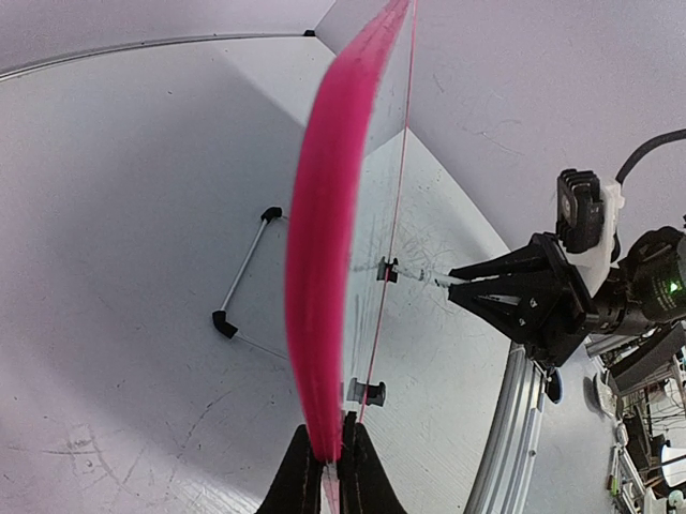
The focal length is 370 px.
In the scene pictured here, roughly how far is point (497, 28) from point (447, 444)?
72.7 centimetres

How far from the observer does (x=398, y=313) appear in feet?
1.411

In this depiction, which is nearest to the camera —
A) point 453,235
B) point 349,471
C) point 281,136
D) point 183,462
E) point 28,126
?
point 349,471

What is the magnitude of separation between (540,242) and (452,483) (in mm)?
284

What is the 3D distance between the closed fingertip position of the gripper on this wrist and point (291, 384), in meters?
0.224

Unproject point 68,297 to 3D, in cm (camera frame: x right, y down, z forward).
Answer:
(-20.2, 3.5, 22.6)

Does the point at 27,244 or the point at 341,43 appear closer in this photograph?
the point at 27,244

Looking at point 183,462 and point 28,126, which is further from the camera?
point 28,126

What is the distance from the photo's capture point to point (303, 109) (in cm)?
54.1

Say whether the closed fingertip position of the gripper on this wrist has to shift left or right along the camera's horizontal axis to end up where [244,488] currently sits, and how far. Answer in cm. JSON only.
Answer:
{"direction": "left", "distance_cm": 6.8}

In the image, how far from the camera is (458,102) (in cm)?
69.5

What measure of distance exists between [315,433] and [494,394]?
0.495 metres

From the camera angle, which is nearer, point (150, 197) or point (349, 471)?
point (349, 471)

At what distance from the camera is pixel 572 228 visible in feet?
0.677

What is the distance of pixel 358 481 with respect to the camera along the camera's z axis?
6.4 cm

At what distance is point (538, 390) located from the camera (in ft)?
1.703

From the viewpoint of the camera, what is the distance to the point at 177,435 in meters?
0.227

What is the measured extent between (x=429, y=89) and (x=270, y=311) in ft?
2.013

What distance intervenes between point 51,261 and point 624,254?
95.3cm

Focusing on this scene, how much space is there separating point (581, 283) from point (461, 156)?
571mm

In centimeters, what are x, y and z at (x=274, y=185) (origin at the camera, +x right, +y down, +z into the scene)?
(-6.8, -7.6, 41.8)

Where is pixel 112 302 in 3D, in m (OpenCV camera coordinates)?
(-0.173, 0.040, 0.247)

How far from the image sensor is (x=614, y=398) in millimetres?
712

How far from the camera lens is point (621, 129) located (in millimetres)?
538

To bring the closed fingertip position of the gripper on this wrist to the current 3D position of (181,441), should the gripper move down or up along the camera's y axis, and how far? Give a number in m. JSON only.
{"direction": "down", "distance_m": 0.088}

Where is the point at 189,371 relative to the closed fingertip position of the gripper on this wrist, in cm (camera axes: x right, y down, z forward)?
(-11.3, 4.2, 16.5)

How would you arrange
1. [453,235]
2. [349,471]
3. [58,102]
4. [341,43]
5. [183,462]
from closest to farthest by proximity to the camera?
[349,471]
[183,462]
[58,102]
[453,235]
[341,43]
